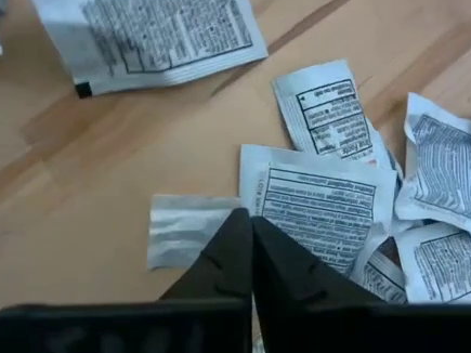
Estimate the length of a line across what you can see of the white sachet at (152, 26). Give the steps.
True size ≈ 5.8 cm
Edges: (52, 40), (252, 14)
Size in the image = √((252 - 52)² + (40 - 14)²) = 202 px
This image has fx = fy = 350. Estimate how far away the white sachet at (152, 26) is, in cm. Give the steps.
Depth = focal length × true size / size in the image = 350 × 5.8 / 202 = 10.0 cm
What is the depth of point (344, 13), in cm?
11.9
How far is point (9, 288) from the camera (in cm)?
9.2
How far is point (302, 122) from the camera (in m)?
0.112
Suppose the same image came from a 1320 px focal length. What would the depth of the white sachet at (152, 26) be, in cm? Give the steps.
Depth = focal length × true size / size in the image = 1320 × 5.8 / 202 = 37.9 cm
